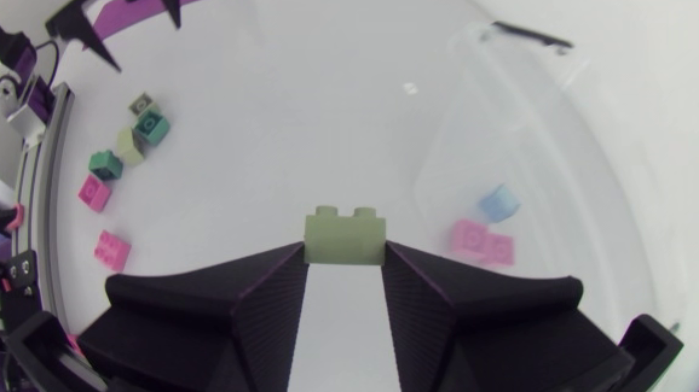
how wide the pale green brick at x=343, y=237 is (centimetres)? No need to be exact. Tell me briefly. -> Something like 2 centimetres.
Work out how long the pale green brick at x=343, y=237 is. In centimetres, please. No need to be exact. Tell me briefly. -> Somewhere around 3 centimetres.
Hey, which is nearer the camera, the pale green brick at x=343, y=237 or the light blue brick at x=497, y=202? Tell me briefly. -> It's the pale green brick.
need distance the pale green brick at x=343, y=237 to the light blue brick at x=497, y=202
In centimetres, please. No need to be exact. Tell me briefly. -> About 10 centimetres, straight-line.
